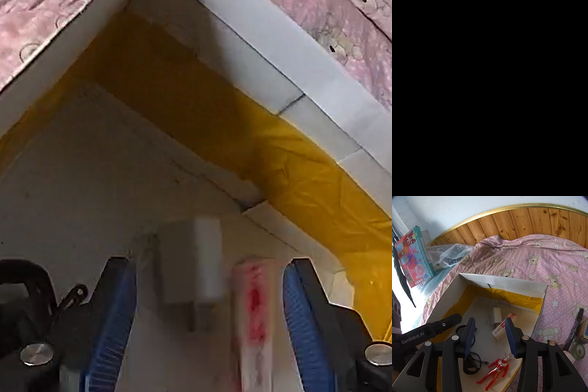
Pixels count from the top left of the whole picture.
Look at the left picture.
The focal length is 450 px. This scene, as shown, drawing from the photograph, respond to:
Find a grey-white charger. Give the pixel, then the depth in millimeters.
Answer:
(188,268), 222 millimeters

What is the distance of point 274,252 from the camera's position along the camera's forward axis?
278mm

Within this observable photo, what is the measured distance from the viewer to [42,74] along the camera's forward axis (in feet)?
0.421

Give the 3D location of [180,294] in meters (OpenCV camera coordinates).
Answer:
(-0.008, 0.050, 0.224)

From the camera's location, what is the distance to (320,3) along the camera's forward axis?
39.5 cm

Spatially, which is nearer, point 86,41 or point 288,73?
point 86,41

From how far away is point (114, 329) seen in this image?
96mm

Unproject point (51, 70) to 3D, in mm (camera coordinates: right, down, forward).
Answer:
(-48, -41, 138)

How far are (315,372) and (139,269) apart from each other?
0.155m

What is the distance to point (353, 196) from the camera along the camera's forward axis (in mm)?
233

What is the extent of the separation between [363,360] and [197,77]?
0.161m

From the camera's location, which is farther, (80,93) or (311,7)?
(311,7)

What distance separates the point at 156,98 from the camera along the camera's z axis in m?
0.231

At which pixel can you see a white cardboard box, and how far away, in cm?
(286,76), 18.9 cm

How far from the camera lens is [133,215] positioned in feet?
0.787

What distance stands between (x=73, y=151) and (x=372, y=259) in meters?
0.194

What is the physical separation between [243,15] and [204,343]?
169 mm

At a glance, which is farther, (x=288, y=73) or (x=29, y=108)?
(x=288, y=73)

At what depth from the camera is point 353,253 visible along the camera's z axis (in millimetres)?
277
